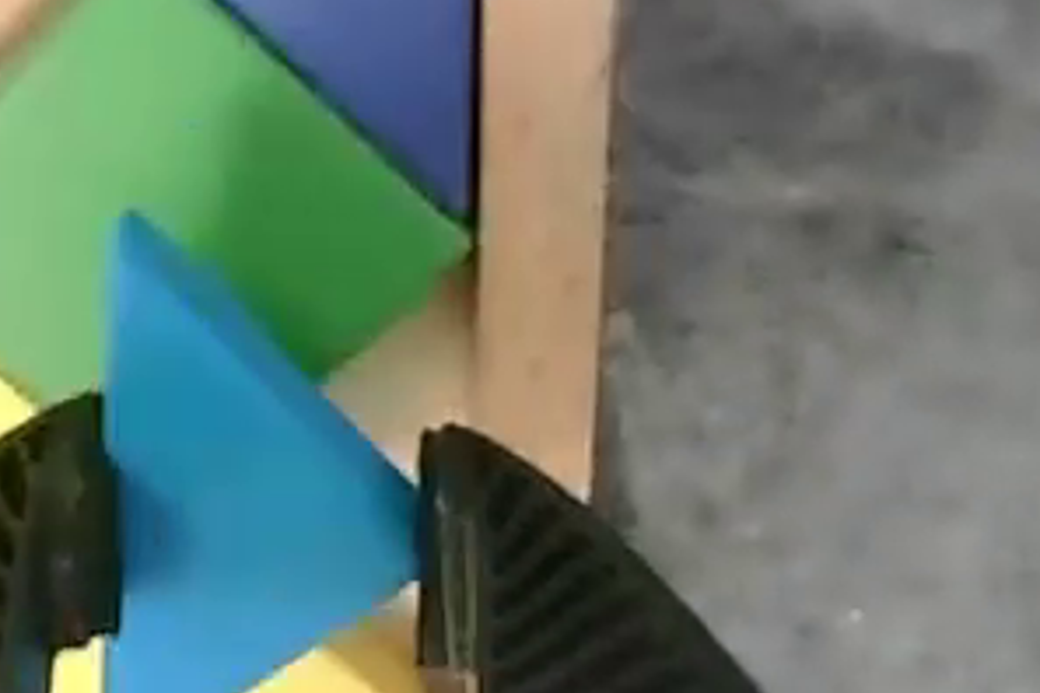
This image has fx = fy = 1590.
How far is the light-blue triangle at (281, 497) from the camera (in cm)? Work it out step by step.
True size ≈ 2.2 cm
Endpoints: (119, 496), (410, 499)
Apparent size = √((410 − 119)² + (499 − 496)²) = 291 px
Depth = focal length × true size / apparent size = 1590 × 2.2 / 291 = 12.0 cm
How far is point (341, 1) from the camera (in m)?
0.13
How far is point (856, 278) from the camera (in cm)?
13.9
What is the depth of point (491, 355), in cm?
13.7
